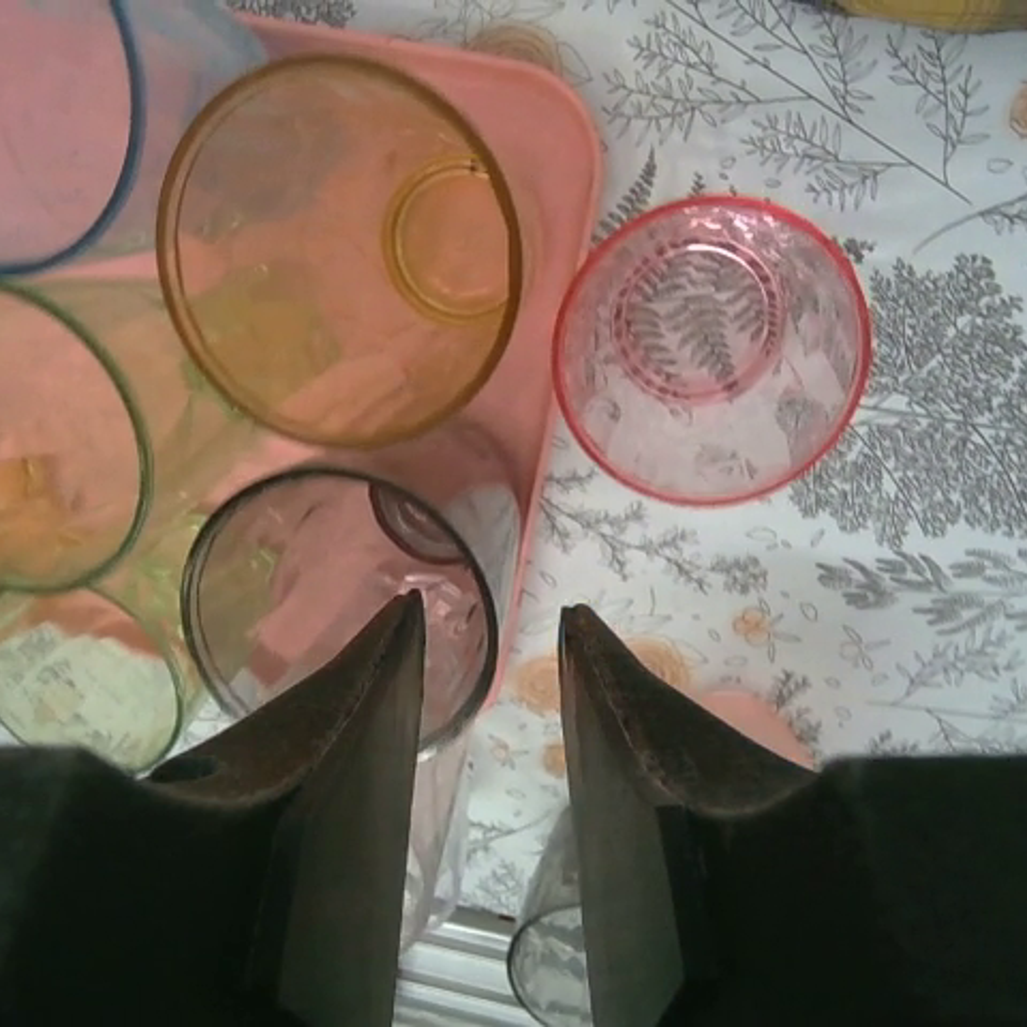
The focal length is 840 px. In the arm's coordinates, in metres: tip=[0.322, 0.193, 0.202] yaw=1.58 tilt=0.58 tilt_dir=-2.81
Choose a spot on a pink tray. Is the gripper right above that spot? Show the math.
Pink tray: at (531, 118)
Where the gripper would land: (593, 417)
Error right in the image ≈ -0.026 m
Error up in the image ≈ 0.103 m
Image right, in the arm's axes = (cos(yaw), sin(yaw)) = (cos(1.58), sin(1.58)) = (-0.009, 1.000)
Image up, in the arm's axes = (-sin(yaw), cos(yaw)) = (-1.000, -0.009)
Move = error right × image right + error up × image up = -0.026 × (-0.009, 1.000) + 0.103 × (-1.000, -0.009) = (-0.103, -0.027) m
Target = tip + move = (0.322, 0.193) + (-0.103, -0.027) = (0.219, 0.166) m
Length of the move = √((-0.103)² + (-0.027)²) = 0.106 m
Lined up (within 0.02 m)? 0.106 ≥ 0.02, so no
